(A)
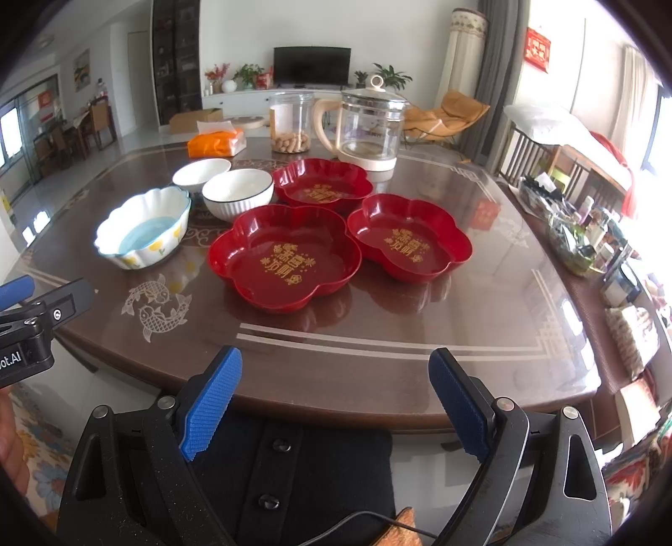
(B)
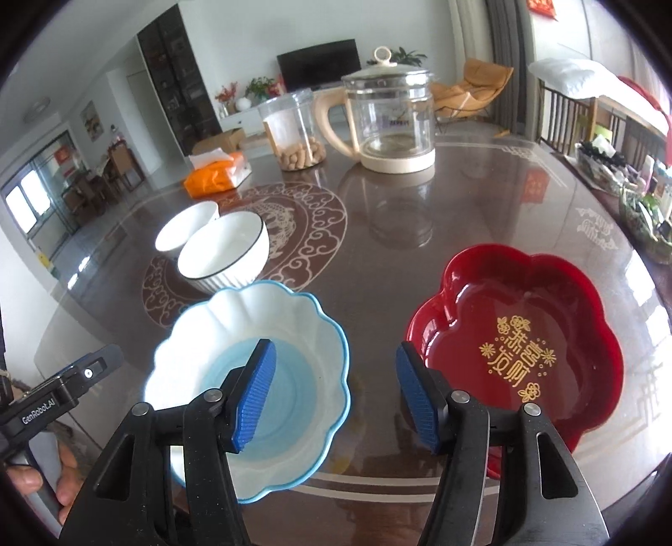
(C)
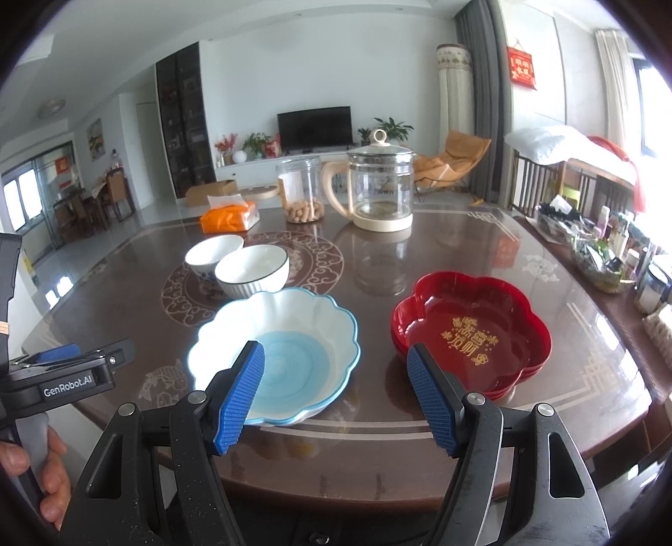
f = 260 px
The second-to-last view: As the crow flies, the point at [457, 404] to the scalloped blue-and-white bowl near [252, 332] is 7.8 inches.
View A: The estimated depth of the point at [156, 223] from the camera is 14.3 inches.
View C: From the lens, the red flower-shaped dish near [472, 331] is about 10.5 inches away.
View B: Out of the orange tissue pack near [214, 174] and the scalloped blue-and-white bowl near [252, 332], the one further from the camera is the orange tissue pack.
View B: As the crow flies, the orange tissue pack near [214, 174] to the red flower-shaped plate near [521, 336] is 23.2 inches.
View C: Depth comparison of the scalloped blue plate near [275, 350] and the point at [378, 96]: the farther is the point at [378, 96].
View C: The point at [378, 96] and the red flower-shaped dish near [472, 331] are 117.3 inches apart.
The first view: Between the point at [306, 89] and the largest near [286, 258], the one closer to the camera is the largest near [286, 258].
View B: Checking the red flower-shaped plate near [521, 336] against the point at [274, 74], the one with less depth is the red flower-shaped plate near [521, 336].
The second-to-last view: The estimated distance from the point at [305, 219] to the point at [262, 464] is 12.1 inches.
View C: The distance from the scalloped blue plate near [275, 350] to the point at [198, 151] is 138.3 inches.
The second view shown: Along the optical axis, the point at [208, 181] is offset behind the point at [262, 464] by 13.7 inches.
